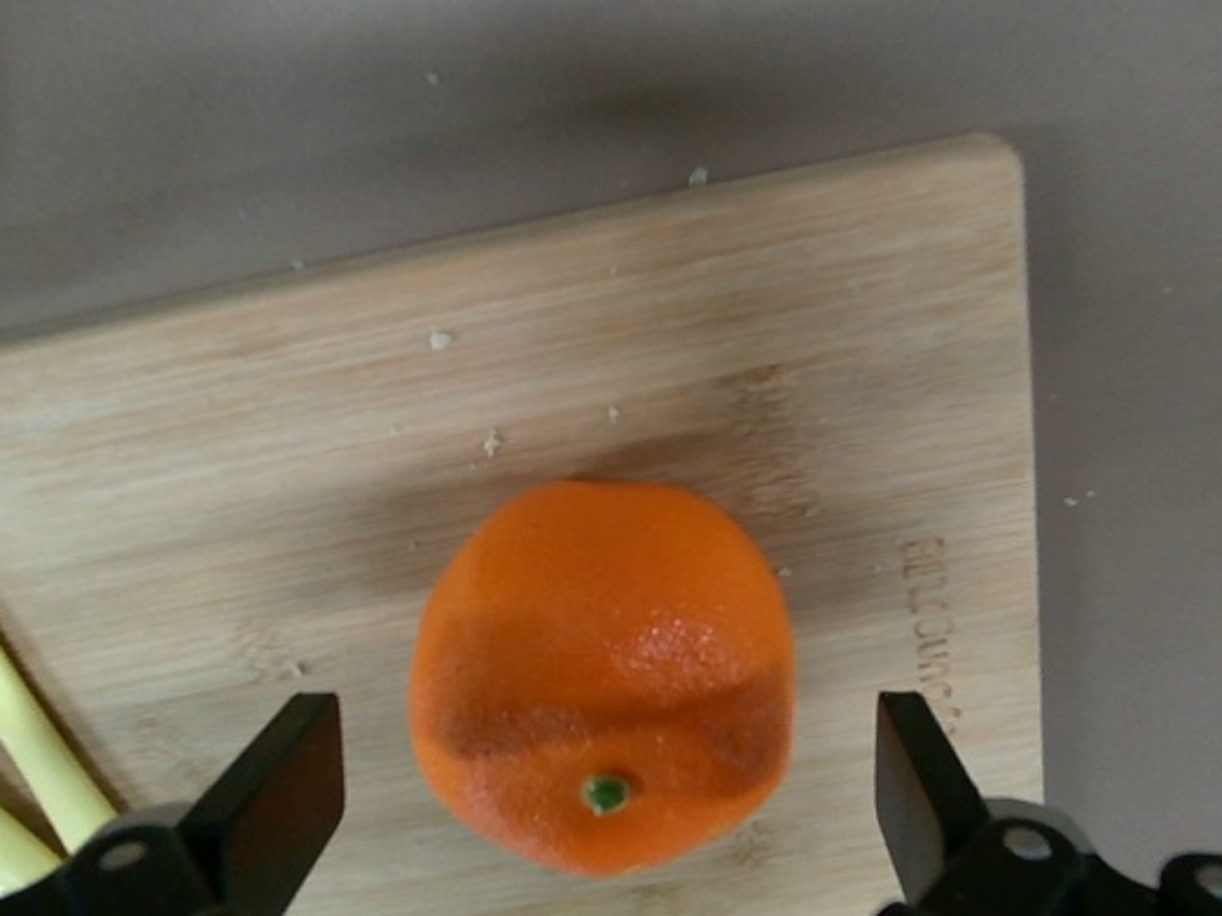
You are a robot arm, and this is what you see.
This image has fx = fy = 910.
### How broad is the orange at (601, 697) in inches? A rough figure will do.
approx. 3 inches

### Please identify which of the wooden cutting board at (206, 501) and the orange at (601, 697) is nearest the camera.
the orange

